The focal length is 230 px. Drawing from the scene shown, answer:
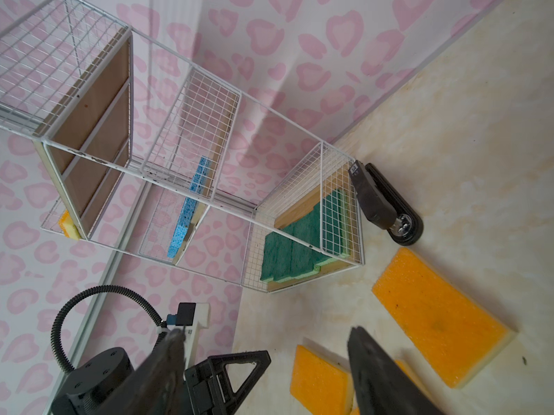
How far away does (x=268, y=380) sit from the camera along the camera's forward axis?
48.2cm

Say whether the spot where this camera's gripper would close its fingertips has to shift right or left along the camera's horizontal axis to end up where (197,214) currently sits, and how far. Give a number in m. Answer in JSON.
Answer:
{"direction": "left", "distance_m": 0.094}

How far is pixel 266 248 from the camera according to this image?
605mm

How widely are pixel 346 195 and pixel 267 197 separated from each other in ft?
1.473

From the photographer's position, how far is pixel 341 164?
0.487 meters

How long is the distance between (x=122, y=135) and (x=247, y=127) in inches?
11.16

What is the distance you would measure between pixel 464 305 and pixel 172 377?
0.252m

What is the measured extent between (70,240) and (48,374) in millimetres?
313

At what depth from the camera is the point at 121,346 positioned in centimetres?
62.9

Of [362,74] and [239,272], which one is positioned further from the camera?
[239,272]

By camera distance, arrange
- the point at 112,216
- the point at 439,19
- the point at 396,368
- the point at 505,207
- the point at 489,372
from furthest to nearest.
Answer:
the point at 112,216 > the point at 439,19 > the point at 505,207 > the point at 489,372 > the point at 396,368

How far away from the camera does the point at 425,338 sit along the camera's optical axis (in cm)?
24.0

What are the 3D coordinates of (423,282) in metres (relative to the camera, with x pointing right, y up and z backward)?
(0.157, -0.075, -0.258)

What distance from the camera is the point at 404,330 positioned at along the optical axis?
25.9 cm

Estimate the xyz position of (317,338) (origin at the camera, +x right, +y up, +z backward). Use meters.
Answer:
(0.068, -0.209, -0.398)

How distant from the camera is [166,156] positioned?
74.7 centimetres

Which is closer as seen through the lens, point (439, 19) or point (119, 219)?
point (439, 19)

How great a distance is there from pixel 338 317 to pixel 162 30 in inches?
22.38

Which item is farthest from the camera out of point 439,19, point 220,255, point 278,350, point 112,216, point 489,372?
point 220,255

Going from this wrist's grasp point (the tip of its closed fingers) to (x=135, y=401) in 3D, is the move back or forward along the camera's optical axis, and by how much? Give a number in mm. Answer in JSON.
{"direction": "back", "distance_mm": 35}

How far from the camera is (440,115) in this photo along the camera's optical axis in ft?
1.076

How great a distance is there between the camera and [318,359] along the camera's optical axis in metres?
0.359

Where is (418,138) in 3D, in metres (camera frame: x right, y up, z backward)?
(0.202, 0.093, -0.345)

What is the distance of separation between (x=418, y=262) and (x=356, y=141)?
268 mm

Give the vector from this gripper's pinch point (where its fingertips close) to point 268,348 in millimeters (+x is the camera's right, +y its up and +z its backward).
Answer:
(-15, -244, -426)

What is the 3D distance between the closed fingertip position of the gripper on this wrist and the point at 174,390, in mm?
35

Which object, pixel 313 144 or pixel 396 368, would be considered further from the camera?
pixel 313 144
